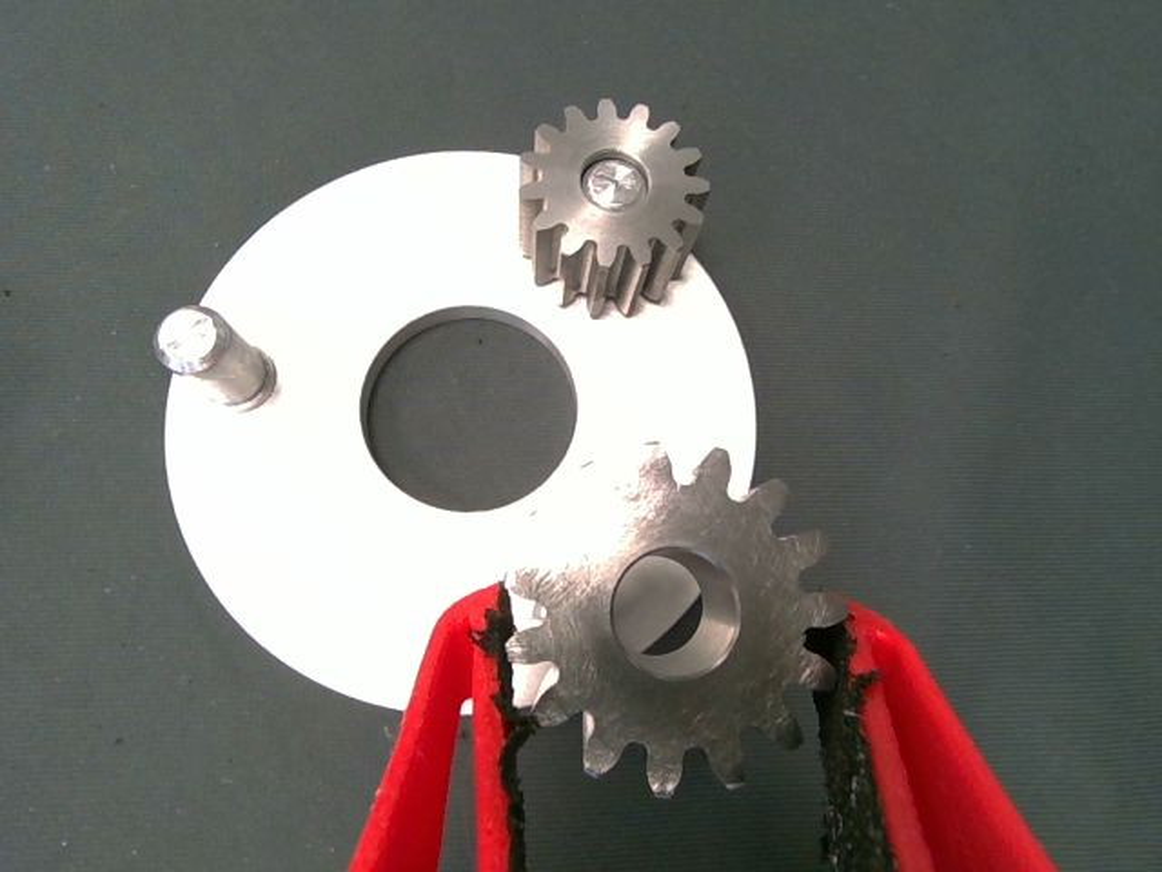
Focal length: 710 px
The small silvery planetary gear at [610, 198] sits 15 cm from the camera.
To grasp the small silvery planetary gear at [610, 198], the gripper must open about 4 cm.
